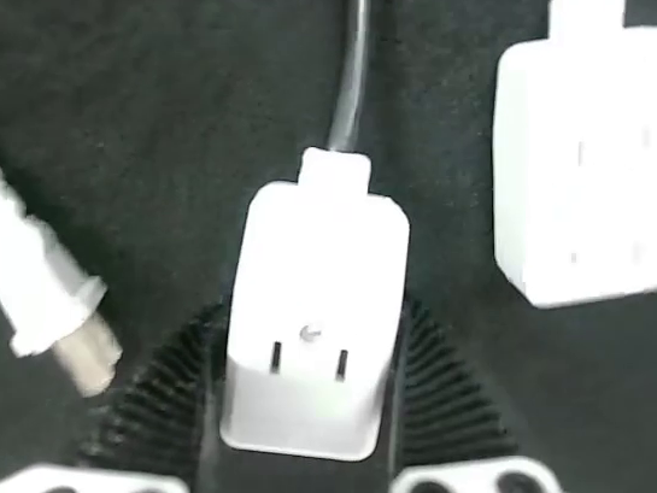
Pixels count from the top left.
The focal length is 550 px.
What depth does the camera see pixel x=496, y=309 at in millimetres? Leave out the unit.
141
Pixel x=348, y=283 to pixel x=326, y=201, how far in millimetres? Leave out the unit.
16
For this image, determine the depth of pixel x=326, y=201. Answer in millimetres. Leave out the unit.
101
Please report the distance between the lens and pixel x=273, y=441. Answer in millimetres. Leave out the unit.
108
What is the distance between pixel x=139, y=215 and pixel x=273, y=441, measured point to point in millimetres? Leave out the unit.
57
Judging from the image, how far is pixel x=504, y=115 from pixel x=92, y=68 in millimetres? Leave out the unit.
83
